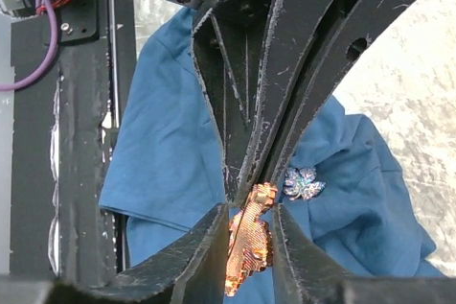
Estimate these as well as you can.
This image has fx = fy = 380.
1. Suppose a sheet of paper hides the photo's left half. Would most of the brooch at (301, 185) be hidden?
no
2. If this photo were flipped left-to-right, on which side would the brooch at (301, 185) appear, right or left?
left
